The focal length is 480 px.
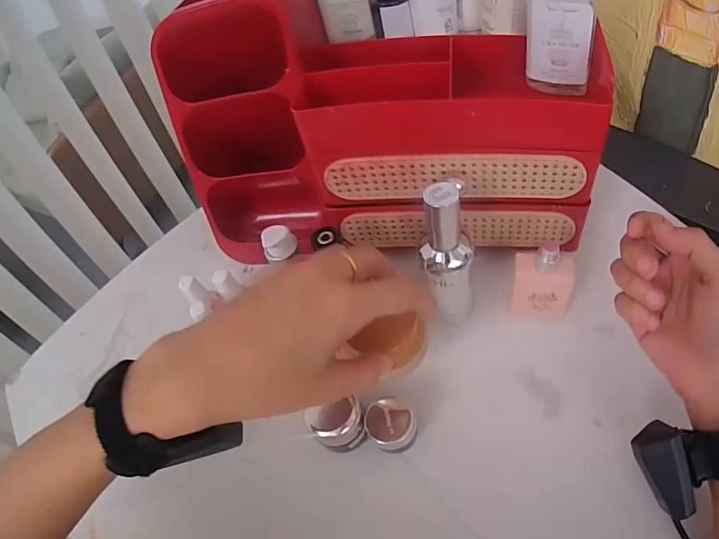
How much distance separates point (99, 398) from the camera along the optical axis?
8.62 inches

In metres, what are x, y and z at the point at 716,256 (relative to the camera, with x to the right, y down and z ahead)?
(0.203, -0.015, 0.223)

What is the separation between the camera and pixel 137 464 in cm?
21.3

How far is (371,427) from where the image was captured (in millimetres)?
335

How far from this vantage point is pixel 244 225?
18.68 inches

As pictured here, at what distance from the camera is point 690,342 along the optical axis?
0.803 ft

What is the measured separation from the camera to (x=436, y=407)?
1.185 feet

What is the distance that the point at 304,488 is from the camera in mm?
340

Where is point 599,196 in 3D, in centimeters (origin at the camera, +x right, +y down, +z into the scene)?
(24.0, -8.1, 44.5)

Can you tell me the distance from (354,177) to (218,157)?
135 millimetres

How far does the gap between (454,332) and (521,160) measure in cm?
15.3

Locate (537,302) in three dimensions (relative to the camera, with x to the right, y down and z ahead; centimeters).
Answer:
(13.9, 2.3, 36.0)

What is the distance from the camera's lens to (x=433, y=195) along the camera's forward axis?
0.30 meters

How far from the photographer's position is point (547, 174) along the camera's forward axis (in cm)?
33.0
